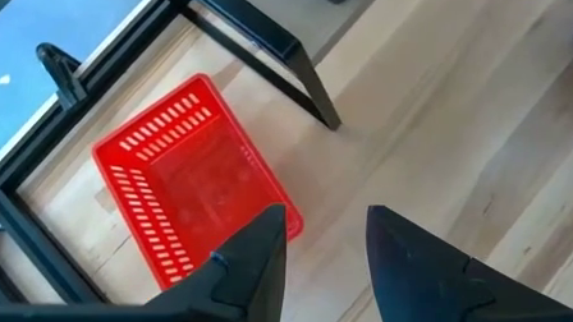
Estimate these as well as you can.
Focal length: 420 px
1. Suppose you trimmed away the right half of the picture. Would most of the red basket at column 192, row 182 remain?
yes
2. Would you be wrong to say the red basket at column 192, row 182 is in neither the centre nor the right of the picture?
no
